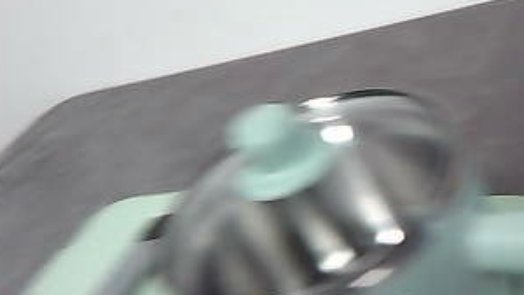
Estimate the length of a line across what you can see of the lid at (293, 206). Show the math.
Real span ≈ 14.7 cm
Opposite edges: (171, 260), (451, 138)
Span in pixels = √((451 - 171)² + (260 - 138)²) = 305 px
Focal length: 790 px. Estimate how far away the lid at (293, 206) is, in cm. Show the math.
Distance = focal length · real span / span in pixels = 790 · 14.7 / 305 = 38.1 cm
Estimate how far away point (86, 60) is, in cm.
105.9
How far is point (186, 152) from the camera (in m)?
0.811
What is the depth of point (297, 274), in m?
0.327
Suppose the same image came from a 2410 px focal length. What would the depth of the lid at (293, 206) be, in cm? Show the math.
Distance = focal length · real span / span in pixels = 2410 · 14.7 / 305 = 116.2 cm
